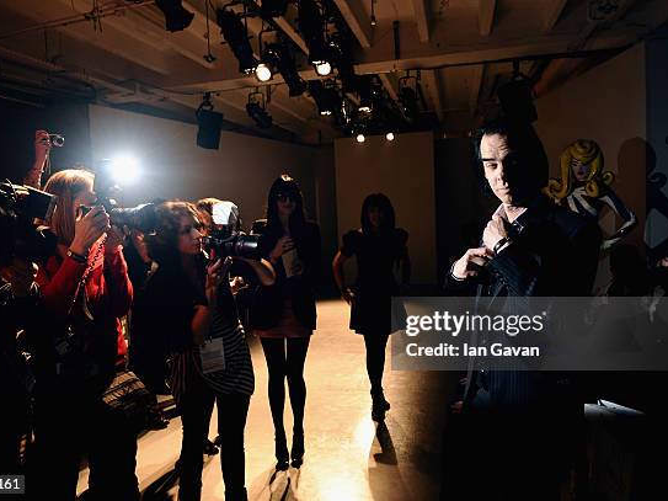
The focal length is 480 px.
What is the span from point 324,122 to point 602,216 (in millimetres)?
6159

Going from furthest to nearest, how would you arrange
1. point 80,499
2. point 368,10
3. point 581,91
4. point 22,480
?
point 581,91 > point 368,10 > point 80,499 > point 22,480

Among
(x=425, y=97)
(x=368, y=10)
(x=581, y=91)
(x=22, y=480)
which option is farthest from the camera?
(x=425, y=97)

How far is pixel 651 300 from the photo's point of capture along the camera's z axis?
363 cm

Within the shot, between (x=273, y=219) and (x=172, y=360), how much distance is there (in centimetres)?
95

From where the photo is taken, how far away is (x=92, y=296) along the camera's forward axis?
1.65 meters

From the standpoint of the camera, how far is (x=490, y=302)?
1.42 meters

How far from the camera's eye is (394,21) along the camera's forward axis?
4772 mm

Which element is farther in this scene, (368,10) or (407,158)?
(407,158)

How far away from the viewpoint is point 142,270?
9.72 feet

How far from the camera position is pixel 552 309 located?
1.30m

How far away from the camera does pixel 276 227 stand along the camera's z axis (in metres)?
2.54

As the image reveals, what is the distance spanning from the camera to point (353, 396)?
3.58 m

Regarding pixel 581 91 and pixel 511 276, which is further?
pixel 581 91

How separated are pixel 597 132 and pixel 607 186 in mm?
1821

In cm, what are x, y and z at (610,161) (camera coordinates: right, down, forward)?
(272, -87, 481)

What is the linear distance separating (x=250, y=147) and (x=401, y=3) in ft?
15.5

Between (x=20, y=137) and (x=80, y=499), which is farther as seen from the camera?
(x=20, y=137)

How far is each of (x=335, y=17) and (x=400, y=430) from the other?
135 inches

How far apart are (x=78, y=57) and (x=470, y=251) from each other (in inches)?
196

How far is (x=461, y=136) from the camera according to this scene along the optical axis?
1009 cm

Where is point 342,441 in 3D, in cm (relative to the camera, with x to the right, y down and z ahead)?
(5, 113, 285)

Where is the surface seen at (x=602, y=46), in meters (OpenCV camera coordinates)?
(2.48, -1.89, 4.53)
